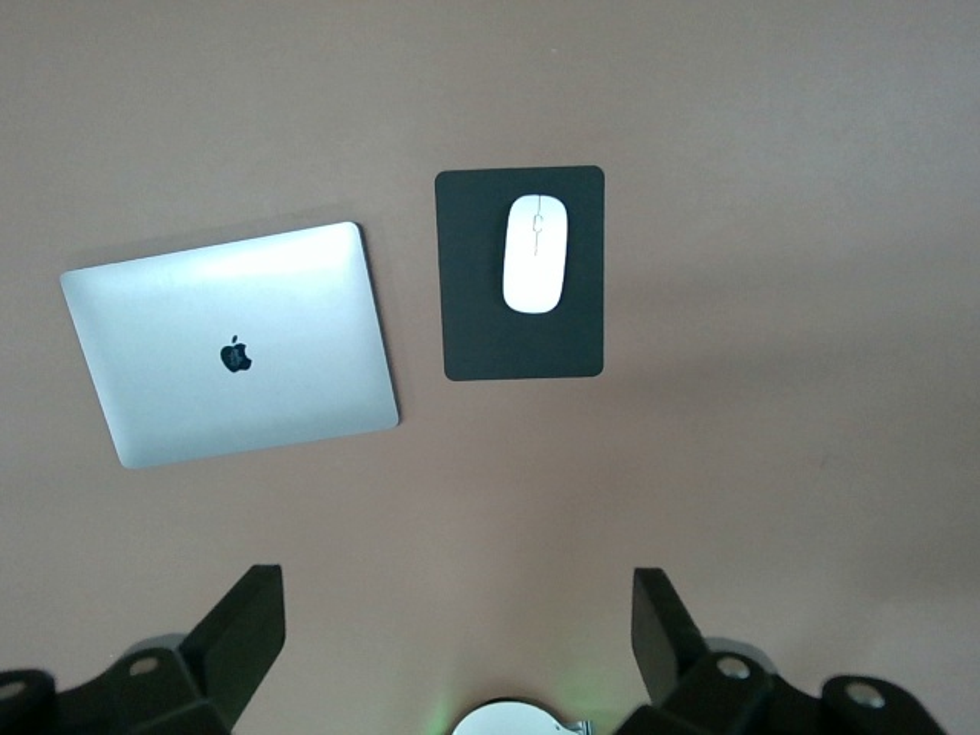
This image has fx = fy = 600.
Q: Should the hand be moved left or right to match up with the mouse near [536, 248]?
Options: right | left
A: right
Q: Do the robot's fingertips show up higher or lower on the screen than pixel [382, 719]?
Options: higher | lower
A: higher
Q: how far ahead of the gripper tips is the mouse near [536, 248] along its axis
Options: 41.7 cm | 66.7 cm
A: 41.7 cm
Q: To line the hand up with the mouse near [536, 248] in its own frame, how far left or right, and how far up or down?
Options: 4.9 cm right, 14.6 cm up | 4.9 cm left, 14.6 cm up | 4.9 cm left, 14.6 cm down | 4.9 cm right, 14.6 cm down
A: 4.9 cm right, 14.6 cm up
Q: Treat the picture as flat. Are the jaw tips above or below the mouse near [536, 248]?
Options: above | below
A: below
